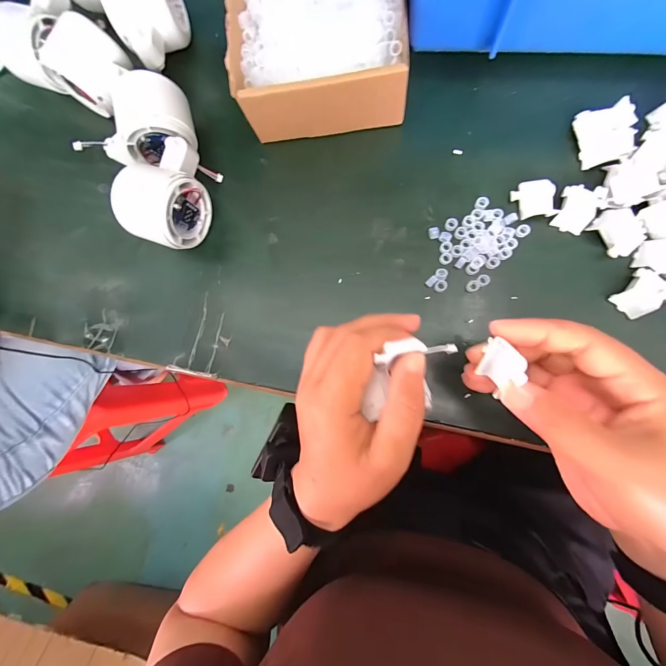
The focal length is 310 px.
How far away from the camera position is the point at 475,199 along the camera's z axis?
250 millimetres

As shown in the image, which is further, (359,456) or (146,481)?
(146,481)

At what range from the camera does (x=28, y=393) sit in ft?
1.553

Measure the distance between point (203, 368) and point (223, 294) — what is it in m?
0.068

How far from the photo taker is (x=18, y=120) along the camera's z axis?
1.079 ft

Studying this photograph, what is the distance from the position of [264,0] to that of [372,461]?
364mm

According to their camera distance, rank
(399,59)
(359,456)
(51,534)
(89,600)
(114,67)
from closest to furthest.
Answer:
(359,456) < (399,59) < (114,67) < (89,600) < (51,534)

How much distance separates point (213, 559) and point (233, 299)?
23.3 centimetres

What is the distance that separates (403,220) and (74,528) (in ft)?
5.091

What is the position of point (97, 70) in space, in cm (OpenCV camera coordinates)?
(-20.0, -22.2, 26.0)

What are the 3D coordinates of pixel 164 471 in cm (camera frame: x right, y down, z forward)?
(-59.2, 48.6, 108.2)

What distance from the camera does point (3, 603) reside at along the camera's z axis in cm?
105.1

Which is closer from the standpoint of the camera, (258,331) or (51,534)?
(258,331)

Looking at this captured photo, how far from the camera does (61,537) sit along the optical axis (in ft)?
3.744

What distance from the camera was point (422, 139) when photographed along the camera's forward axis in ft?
0.864

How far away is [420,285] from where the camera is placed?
250 mm

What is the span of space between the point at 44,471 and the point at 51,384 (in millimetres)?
180

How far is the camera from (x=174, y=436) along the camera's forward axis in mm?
1084

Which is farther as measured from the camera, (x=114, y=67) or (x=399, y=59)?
(x=114, y=67)

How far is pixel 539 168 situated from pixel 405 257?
0.124 meters

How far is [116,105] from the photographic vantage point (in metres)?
0.250

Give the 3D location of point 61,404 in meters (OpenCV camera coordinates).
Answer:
(-0.439, 0.115, 0.497)

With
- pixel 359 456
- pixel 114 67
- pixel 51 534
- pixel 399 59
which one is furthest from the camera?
pixel 51 534
